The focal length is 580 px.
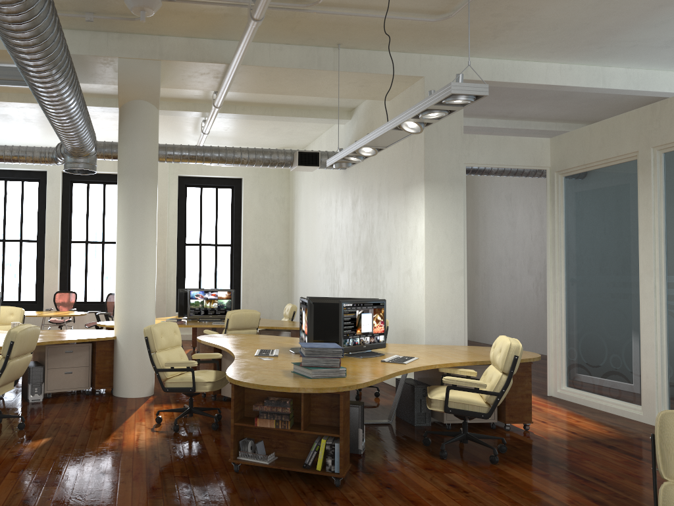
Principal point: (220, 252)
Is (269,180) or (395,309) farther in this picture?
(269,180)

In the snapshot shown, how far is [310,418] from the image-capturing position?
4498mm

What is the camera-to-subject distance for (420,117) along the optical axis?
4939mm

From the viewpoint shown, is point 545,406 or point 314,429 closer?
point 314,429

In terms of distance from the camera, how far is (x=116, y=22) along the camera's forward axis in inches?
267

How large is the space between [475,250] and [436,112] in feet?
35.7

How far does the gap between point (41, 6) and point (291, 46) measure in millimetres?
3869

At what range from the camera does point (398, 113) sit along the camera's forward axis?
27.3 ft

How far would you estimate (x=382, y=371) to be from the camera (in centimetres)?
477

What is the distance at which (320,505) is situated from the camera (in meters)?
3.85

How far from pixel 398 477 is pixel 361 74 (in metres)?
5.11

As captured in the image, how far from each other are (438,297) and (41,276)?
9365 millimetres

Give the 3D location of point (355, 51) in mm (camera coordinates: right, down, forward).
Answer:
(1725, -2583, 7474)

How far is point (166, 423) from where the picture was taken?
235 inches

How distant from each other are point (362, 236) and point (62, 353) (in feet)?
16.9

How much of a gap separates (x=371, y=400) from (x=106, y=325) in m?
4.11

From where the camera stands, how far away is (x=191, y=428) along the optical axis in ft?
18.9

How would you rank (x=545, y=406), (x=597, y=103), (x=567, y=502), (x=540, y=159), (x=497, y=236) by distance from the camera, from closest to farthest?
(x=567, y=502), (x=545, y=406), (x=540, y=159), (x=597, y=103), (x=497, y=236)

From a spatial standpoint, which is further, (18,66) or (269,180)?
(269,180)

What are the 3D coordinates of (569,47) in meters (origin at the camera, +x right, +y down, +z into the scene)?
(4.37, -2.58, 7.32)

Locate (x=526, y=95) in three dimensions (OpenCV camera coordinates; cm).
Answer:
(485, -249, 926)

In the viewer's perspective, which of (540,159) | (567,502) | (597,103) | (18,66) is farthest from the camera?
(597,103)

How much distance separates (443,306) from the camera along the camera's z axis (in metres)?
7.50
